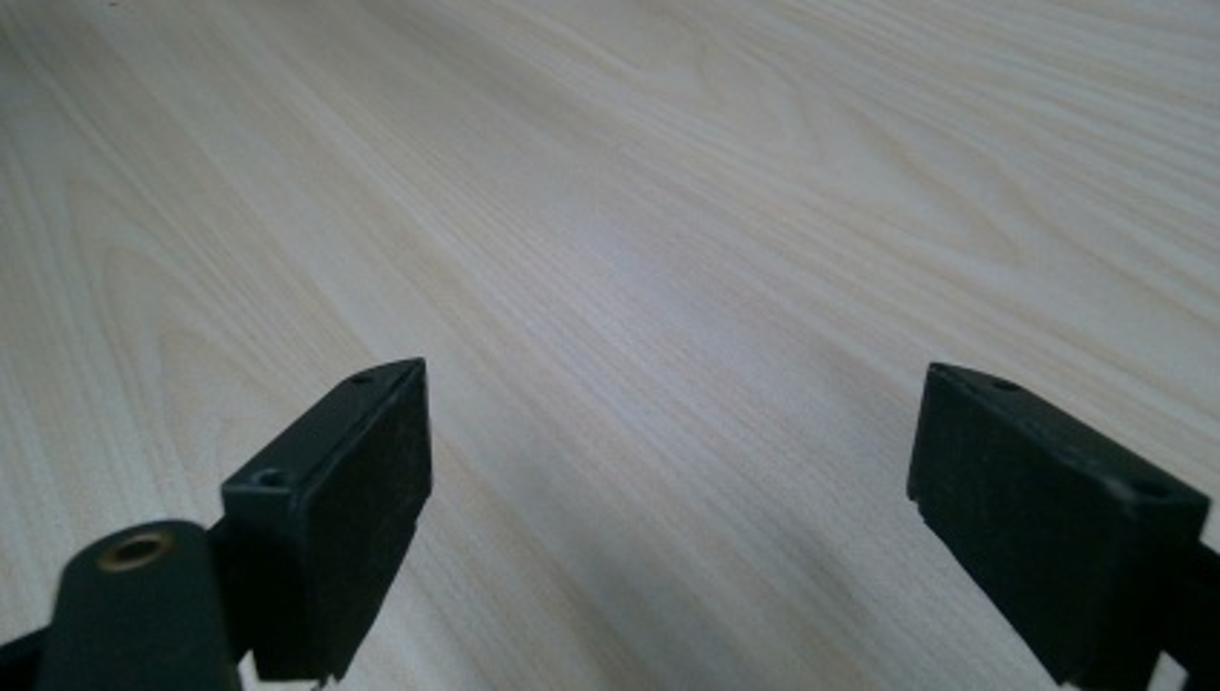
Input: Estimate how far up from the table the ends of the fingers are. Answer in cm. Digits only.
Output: 3.1
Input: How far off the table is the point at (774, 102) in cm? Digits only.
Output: 0.0
